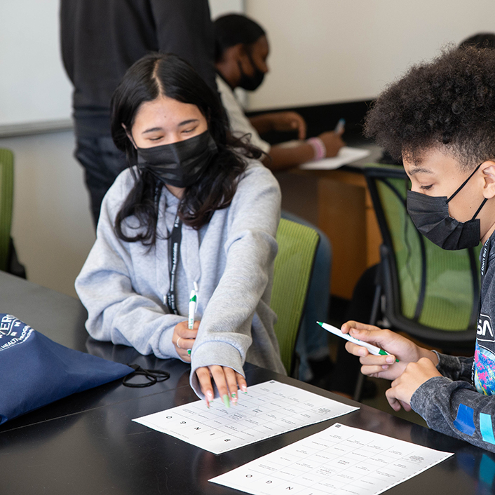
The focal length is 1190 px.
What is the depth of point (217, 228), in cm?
198.0
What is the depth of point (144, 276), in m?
1.983
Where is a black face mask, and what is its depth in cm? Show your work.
Pixel: (442, 220)
Edges: (406, 198), (480, 240)
Span in pixels = sqrt((480 - 406)^2 + (240 - 198)^2) = 85 px
Physical span ≈ 11.2 cm
Depth = focal length * physical span / span in pixels = 1190 * 11.2 / 85 = 156.8 cm
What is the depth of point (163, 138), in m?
1.948
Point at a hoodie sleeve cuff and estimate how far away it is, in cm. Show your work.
Pixel: (212, 359)
Edges: (190, 380), (234, 348)
Span in pixels = sqrt((234 - 190)^2 + (380 - 348)^2) = 54 px
Physical span ≈ 7.5 cm
Depth = focal length * physical span / span in pixels = 1190 * 7.5 / 54 = 165.3 cm
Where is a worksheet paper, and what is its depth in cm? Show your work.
Pixel: (245, 417)
Edges: (135, 422), (354, 407)
Span in pixels = sqrt((354 - 135)^2 + (422 - 407)^2) = 220 px
Physical span ≈ 28.1 cm
Depth = focal length * physical span / span in pixels = 1190 * 28.1 / 220 = 152.0 cm
